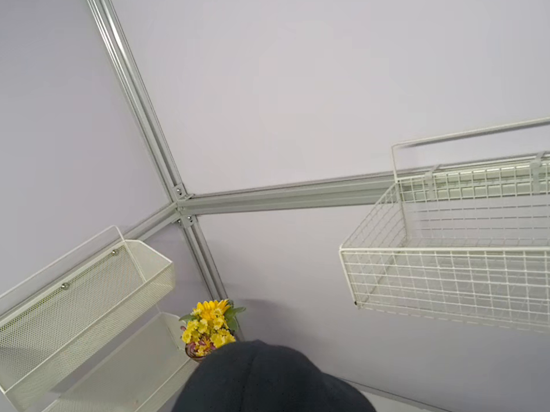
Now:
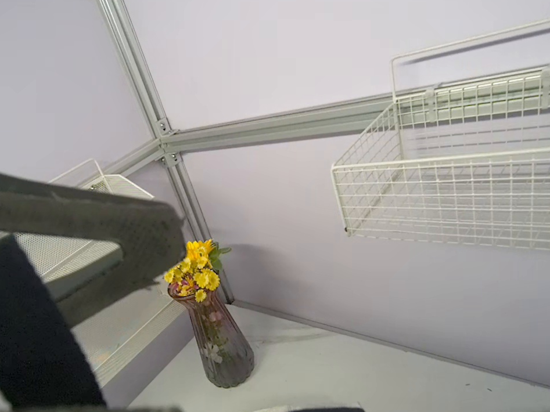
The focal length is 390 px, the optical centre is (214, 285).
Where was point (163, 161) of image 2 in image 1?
[179, 222]
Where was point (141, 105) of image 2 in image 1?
[159, 173]
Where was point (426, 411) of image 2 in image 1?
out of view
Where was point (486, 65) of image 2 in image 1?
[480, 153]
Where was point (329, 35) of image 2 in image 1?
[333, 120]
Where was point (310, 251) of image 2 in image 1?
[322, 308]
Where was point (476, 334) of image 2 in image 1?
[490, 393]
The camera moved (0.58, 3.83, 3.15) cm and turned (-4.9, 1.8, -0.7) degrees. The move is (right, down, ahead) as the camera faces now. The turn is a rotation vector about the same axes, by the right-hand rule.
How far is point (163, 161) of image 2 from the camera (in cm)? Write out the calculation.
Same point in image 1: (179, 222)
Lens distortion: small, but non-square pixels can throw off triangulation
Depth by eye ~ 83.8 cm
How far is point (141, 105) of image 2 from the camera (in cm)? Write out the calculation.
Same point in image 1: (159, 173)
Lens distortion: small, but non-square pixels can throw off triangulation
Depth by eye ~ 78.7 cm
